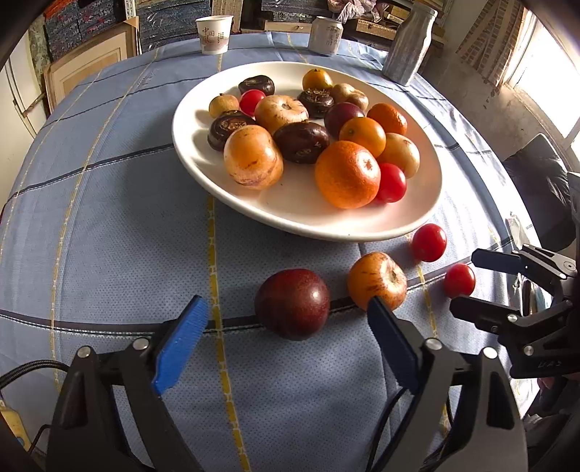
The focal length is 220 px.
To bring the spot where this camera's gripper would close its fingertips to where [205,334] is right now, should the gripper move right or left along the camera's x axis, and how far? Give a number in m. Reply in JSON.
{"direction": "left", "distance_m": 0.050}

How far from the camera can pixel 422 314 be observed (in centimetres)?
14.4

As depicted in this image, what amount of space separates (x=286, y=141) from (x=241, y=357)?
14.5 cm

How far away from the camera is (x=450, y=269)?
0.148 metres

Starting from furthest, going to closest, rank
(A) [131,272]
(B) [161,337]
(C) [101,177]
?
(C) [101,177] → (A) [131,272] → (B) [161,337]

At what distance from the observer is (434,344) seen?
0.213ft

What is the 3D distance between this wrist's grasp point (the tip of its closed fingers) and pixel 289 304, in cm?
2.7

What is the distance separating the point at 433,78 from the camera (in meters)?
1.068

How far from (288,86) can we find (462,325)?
12.82 inches

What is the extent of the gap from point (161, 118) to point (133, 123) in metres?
0.041

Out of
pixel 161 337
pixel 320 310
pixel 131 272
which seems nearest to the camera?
pixel 161 337

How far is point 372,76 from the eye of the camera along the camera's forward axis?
33.1 centimetres

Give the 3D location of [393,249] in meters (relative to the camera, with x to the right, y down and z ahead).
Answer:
(0.086, 0.008, 0.166)

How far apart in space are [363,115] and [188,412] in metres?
0.274

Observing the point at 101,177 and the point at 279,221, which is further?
the point at 101,177

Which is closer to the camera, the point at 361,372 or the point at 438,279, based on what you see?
the point at 361,372

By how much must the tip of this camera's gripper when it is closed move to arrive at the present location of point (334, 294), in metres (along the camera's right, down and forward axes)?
(0.032, 0.002, 0.013)

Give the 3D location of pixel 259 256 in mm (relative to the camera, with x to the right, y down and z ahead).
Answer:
(-19, 11, 148)

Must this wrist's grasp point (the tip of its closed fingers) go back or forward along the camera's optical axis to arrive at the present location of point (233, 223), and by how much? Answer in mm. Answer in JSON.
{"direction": "forward", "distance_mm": 26}

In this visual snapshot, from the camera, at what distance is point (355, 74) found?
319mm

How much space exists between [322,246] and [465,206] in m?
0.203

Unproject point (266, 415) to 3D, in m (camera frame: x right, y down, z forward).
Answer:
(-0.012, 0.107, 0.105)

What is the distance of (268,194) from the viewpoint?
156 mm

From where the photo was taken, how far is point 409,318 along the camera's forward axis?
142 millimetres

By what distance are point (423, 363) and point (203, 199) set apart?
6.72 inches

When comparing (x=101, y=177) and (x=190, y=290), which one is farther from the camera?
(x=101, y=177)

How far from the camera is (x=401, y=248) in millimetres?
167
